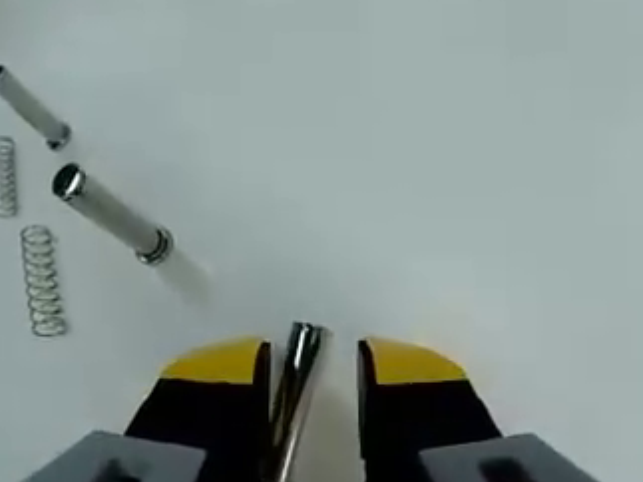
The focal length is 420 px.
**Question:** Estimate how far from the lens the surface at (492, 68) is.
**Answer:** The surface at (492, 68) sits about 6.6 in away.

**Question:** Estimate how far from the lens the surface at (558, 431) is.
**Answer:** The surface at (558, 431) sits about 4.5 in away.

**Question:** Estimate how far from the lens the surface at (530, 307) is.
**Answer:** The surface at (530, 307) sits about 5.2 in away.

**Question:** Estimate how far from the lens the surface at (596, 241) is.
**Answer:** The surface at (596, 241) sits about 5.3 in away.

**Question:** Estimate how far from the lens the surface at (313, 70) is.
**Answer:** The surface at (313, 70) sits about 7.2 in away.

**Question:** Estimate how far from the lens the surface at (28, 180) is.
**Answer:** The surface at (28, 180) sits about 7.6 in away.

